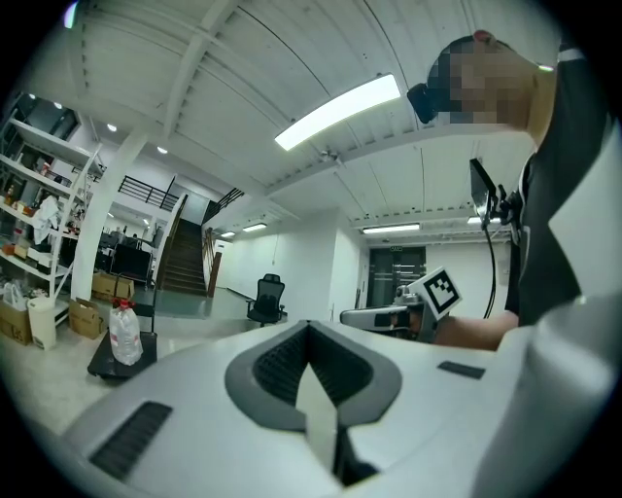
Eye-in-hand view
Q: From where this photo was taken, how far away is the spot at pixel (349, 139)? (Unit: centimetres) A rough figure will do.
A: 154 centimetres
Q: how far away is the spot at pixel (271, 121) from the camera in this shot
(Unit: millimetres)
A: 1396 millimetres
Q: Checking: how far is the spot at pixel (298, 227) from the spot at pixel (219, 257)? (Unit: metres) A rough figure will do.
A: 2.42 metres
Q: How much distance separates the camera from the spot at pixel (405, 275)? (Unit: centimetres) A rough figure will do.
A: 420 centimetres
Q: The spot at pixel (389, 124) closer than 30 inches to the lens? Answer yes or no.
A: No
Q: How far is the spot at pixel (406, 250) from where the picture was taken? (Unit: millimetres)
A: 4356 millimetres
